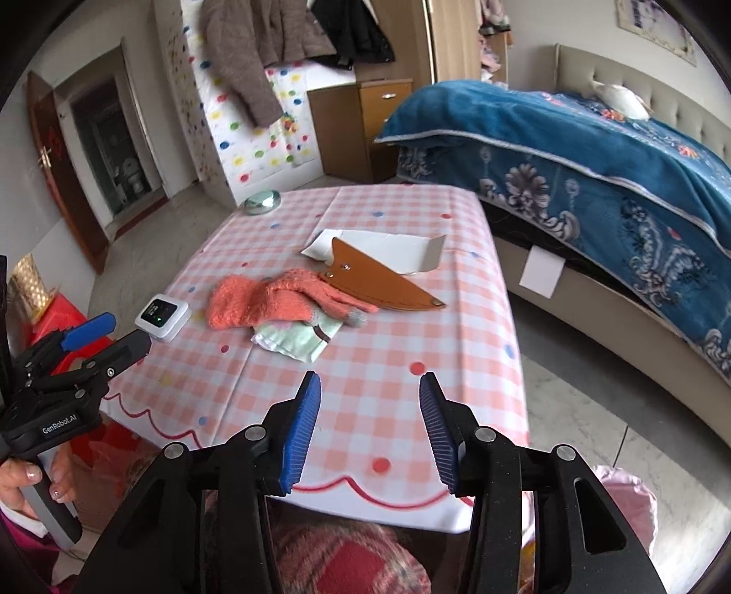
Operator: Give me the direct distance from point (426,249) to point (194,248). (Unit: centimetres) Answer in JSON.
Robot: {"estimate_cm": 146.1}
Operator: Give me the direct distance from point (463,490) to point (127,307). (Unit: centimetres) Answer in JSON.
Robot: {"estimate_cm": 163.6}
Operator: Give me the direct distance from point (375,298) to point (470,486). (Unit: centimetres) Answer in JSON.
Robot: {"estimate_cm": 20.6}
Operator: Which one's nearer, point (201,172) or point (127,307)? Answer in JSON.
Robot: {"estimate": "point (127,307)"}
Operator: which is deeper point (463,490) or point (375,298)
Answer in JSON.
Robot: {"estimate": "point (375,298)"}
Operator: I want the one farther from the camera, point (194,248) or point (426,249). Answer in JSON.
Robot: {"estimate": "point (194,248)"}
